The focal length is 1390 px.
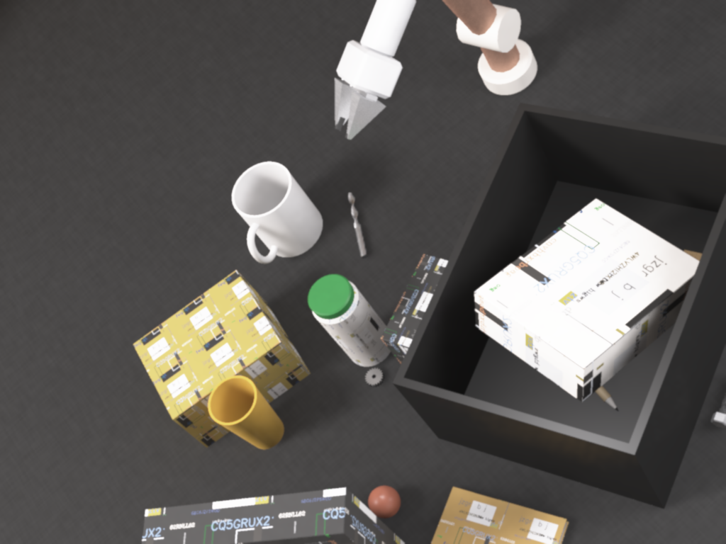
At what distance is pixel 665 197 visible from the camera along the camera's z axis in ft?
5.85

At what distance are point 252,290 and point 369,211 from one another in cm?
20.8

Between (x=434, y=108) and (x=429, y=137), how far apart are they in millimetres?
50

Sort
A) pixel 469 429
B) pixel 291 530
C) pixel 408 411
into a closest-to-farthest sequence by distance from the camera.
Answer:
pixel 291 530, pixel 469 429, pixel 408 411

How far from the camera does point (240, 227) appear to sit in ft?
6.68

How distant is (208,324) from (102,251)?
1.128ft

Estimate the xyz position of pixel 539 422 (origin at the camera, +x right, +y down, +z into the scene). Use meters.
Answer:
(0.194, 0.165, 1.523)

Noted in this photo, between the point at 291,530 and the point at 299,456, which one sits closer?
the point at 291,530

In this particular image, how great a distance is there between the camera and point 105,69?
7.563 ft

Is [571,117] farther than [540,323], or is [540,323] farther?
[571,117]

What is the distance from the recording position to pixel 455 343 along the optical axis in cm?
171.1

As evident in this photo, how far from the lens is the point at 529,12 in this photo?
2033 millimetres

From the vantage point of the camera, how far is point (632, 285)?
1.60 m

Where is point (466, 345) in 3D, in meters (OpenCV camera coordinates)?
(0.130, 0.092, 1.740)

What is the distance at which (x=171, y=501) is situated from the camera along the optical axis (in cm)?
185.1

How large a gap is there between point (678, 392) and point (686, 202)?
0.32m

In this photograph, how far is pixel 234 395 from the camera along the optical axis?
180.5 cm
